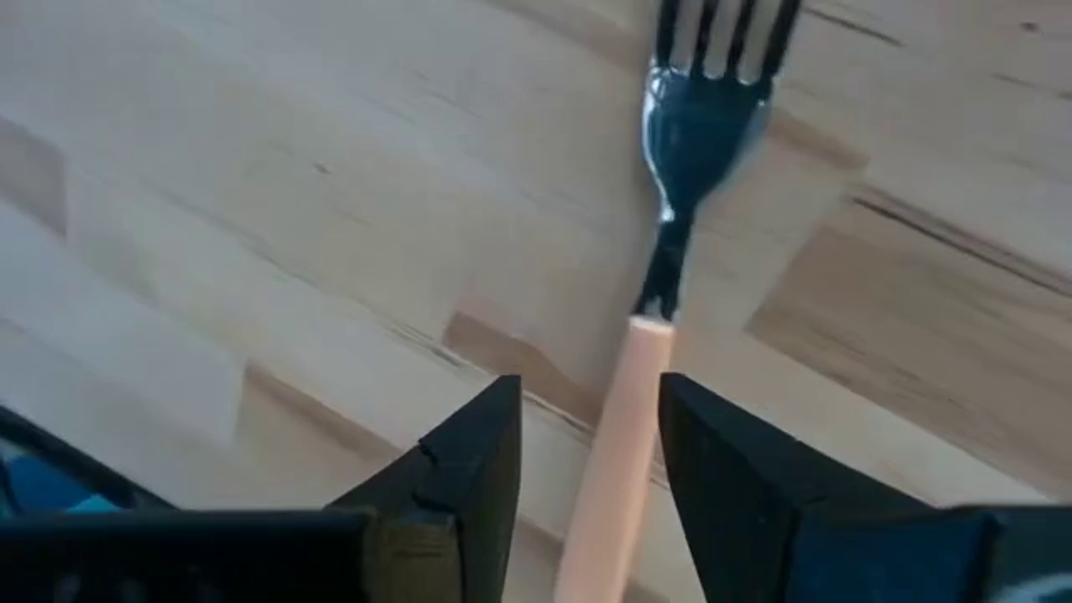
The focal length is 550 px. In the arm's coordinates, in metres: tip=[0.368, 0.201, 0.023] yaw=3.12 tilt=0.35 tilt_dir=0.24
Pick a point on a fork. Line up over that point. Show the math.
Fork: pixel (672, 218)
Going straight down, the gripper lands at: (624, 340)
Error right in the picture ~ 0.008 m
Error up in the picture ~ 0.031 m
Picture right, in the arm's axes = (cos(yaw), sin(yaw)) = (cos(3.12), sin(3.12)) = (-1.000, 0.022)
Picture up, in the arm's axes = (-sin(yaw), cos(yaw)) = (-0.022, -1.000)
Move = error right * picture right + error up * picture up = 0.008 * (-1.000, 0.022) + 0.031 * (-0.022, -1.000) = (-0.009, -0.031) m
New position = tip + move = (0.368, 0.201) + (-0.009, -0.031) = (0.359, 0.170) m
Distance to move = sqrt((-0.009)**2 + (-0.031)**2) = 0.032 m
Already lined up (within 0.02 m)? 0.032 >= 0.02, so no
